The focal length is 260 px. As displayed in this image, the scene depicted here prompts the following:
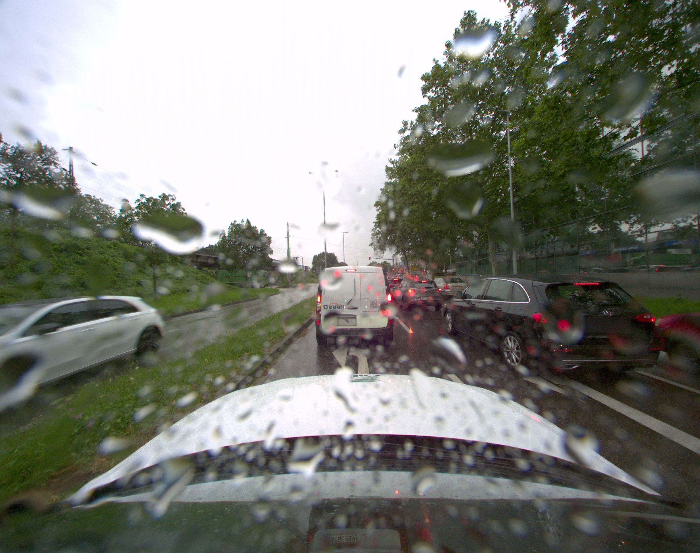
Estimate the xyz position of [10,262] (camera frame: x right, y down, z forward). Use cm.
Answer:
(-2125, -78, 1617)

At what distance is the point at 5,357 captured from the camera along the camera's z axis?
140 inches

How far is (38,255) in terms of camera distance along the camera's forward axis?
1877 centimetres

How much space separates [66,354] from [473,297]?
7.47 meters

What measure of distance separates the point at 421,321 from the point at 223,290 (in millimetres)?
26338

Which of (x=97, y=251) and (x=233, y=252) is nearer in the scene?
(x=97, y=251)

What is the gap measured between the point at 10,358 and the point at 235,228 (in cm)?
3019

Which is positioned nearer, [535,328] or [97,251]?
[535,328]

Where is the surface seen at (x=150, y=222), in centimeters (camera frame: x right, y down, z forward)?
(-1257, -315, 1610)

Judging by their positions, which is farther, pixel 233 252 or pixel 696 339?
pixel 233 252

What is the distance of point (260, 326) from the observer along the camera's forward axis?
7041 millimetres

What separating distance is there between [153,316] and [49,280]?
16.6m

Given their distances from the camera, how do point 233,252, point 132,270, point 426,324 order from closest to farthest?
point 426,324, point 132,270, point 233,252

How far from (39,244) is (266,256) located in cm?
1864

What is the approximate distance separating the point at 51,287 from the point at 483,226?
26.8 meters

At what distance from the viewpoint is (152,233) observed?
17.4 metres

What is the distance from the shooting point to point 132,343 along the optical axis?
17.7 ft

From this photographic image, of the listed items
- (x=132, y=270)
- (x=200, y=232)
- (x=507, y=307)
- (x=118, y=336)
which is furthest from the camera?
(x=132, y=270)

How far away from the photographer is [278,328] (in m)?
6.58

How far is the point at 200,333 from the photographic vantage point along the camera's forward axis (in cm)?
823

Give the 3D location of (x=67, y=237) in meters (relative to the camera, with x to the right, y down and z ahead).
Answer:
(-25.14, -3.22, 22.94)

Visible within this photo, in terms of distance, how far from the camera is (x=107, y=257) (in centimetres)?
2423

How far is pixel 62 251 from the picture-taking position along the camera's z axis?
800 inches
